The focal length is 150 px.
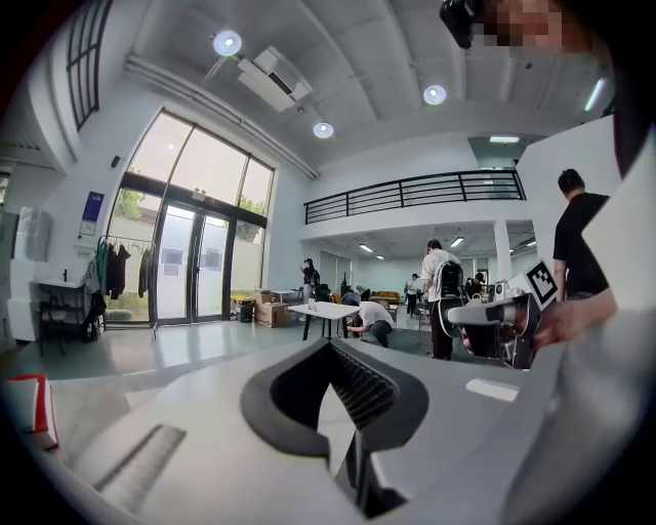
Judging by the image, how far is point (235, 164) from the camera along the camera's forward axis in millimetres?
3292

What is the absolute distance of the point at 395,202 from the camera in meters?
3.61

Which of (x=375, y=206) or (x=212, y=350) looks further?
(x=375, y=206)

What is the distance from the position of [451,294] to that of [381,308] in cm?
104.4

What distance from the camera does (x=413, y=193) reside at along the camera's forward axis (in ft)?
11.05

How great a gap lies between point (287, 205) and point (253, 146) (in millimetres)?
1973

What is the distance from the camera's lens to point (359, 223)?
4.00 metres

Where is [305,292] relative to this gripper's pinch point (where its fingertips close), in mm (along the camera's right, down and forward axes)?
(-545, 738, 3740)

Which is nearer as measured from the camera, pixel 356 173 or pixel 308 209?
pixel 356 173

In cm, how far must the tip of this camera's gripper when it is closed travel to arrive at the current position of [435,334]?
193.9

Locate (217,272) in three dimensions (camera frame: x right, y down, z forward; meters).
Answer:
(-2.443, 0.237, 3.034)

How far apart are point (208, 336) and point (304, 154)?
604.8cm

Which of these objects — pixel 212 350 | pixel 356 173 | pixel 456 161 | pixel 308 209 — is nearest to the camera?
pixel 212 350

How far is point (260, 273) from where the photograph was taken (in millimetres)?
4034

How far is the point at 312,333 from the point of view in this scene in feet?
9.56

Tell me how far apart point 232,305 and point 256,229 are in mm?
2073

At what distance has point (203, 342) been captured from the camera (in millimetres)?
1845

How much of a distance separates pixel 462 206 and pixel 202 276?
585.5 centimetres

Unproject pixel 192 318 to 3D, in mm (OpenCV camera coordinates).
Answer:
(-2769, 1168, 2469)

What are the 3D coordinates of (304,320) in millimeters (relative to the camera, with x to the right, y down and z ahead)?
(-578, 1536, 3858)

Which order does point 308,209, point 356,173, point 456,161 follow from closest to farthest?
point 456,161, point 356,173, point 308,209

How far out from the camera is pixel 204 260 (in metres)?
2.78

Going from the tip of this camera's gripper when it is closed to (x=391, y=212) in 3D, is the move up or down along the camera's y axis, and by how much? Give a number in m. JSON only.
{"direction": "up", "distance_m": 1.264}

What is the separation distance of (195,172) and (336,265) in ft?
19.11

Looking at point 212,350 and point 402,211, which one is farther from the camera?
point 402,211

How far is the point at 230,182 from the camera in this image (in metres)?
3.23

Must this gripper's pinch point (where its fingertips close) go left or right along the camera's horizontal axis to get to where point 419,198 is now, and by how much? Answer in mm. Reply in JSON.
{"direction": "right", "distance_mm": 2246}
